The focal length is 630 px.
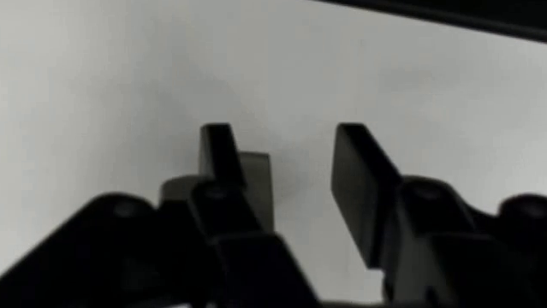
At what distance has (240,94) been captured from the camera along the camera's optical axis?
21.3 cm

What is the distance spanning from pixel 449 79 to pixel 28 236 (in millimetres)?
154

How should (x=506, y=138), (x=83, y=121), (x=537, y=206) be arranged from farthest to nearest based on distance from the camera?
(x=506, y=138) > (x=83, y=121) > (x=537, y=206)

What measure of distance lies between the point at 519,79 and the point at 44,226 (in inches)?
6.85

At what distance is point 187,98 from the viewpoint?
208 mm

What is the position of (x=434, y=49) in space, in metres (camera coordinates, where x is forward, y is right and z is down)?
(0.238, 0.058, -0.039)

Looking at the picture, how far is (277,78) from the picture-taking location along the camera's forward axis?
0.717 ft

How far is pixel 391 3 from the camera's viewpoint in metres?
0.24

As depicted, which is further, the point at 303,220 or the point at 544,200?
the point at 303,220

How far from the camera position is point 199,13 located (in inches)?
8.63

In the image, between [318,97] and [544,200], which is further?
[318,97]

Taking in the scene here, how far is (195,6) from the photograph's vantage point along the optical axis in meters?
0.22

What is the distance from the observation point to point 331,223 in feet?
0.67

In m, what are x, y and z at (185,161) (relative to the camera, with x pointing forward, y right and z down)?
(0.200, -0.028, 0.002)

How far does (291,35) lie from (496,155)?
0.264 feet

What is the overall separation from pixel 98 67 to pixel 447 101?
122 mm

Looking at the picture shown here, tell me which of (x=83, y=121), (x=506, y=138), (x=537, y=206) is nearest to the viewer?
(x=537, y=206)

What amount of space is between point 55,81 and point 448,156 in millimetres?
134

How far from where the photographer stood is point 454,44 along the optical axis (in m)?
0.24

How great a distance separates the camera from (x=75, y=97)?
198 mm

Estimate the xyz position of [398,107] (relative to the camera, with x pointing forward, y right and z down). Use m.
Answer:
(0.226, 0.042, -0.017)

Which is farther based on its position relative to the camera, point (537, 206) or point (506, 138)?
point (506, 138)

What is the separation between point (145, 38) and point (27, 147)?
0.06 m
